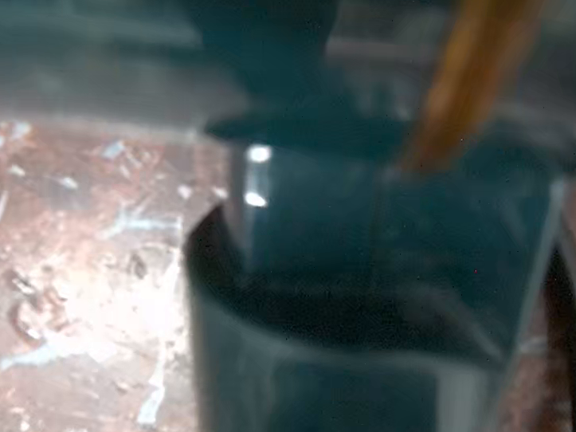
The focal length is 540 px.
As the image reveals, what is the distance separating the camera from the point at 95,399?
0.10 metres

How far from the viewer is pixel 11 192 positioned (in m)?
0.09

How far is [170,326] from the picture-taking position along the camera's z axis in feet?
0.31

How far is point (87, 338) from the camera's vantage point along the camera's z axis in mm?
96

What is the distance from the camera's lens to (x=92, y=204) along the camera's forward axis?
0.289 ft

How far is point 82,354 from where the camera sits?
0.10 metres

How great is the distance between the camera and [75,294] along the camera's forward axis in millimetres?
94

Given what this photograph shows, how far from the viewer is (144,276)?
0.299ft

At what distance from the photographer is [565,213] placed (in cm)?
7.9
